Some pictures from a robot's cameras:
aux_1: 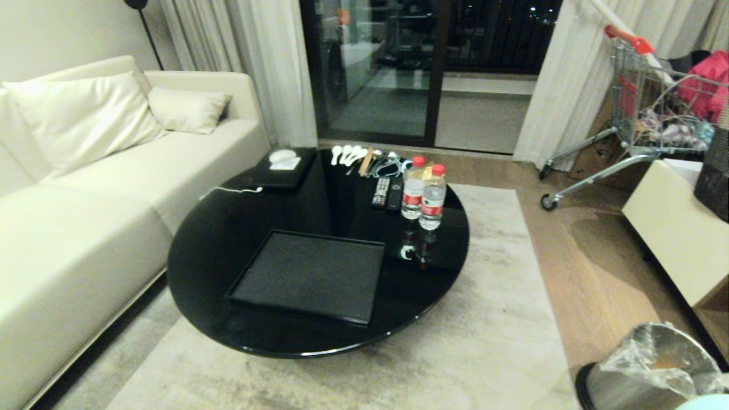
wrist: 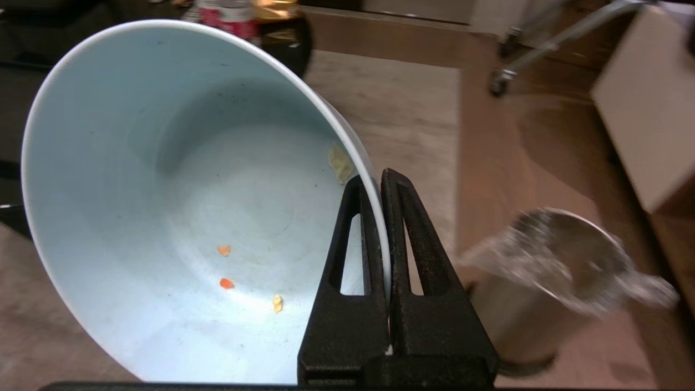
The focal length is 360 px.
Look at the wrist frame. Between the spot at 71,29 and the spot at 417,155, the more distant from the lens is the spot at 417,155.
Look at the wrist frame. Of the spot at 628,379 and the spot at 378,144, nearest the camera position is the spot at 628,379.
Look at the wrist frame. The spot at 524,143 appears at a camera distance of 4.3 ft.
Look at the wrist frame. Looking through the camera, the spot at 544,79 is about 5.4 ft away.
